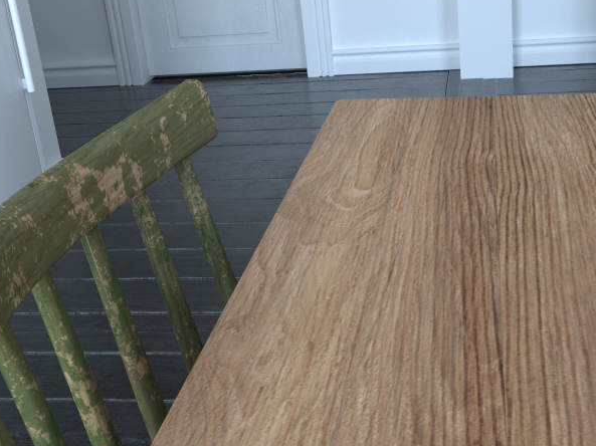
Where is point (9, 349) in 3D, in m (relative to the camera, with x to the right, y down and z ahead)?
(-0.16, 0.07, 0.52)

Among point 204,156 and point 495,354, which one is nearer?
point 495,354

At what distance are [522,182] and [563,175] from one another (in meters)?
0.04

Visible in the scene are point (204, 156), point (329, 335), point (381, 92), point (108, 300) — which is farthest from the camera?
point (381, 92)

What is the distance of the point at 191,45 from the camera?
4199 mm

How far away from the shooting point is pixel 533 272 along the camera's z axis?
0.61m

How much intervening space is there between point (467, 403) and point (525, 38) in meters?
3.59

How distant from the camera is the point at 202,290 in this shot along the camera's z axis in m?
2.21

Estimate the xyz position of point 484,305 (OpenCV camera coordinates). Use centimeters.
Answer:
(12, 5, 57)

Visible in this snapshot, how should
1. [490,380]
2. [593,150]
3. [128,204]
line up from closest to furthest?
[490,380] → [593,150] → [128,204]

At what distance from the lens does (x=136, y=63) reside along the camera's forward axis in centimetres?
420

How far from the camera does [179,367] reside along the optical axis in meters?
1.90

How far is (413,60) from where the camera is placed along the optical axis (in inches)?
155

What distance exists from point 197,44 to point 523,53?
1.52 m

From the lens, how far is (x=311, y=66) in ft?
13.2

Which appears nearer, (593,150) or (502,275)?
(502,275)

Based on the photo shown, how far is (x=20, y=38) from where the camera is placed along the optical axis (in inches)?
96.5

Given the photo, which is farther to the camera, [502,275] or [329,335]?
[502,275]

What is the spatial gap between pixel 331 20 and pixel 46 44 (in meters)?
1.39

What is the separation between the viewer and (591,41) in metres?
3.75

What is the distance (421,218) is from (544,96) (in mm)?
360

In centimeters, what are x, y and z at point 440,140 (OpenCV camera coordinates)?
(14, -8, 88)

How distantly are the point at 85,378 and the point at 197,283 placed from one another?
164 centimetres
